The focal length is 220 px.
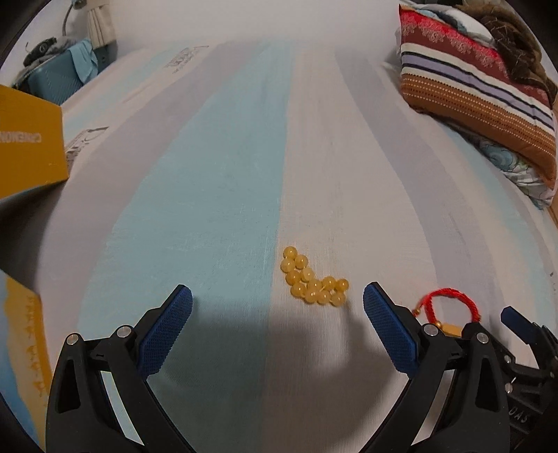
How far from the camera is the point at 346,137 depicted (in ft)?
0.916

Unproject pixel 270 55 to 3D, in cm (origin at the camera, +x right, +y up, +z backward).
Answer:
(-2.4, 56.3, -52.5)

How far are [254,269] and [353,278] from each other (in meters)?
0.073

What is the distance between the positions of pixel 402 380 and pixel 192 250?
0.184 m

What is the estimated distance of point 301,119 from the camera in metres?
0.294

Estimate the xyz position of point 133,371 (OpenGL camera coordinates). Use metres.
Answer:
(-0.044, -0.043, -0.043)

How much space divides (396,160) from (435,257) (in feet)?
0.525

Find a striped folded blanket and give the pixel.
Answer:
(475,83)

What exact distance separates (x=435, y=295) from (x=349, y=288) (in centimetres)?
8.5

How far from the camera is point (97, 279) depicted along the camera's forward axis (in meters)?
0.124

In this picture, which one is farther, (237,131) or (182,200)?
(237,131)

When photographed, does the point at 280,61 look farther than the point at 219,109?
Yes

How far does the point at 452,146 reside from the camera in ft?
1.173

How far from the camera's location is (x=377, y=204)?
20.0 centimetres

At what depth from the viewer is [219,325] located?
0.122 m

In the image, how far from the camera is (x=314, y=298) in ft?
0.443

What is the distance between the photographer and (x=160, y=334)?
0.238ft

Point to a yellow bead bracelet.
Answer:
(314,281)

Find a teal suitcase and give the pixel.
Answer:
[59, 79]

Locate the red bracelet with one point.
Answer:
(450, 299)

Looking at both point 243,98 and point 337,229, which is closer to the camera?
point 337,229
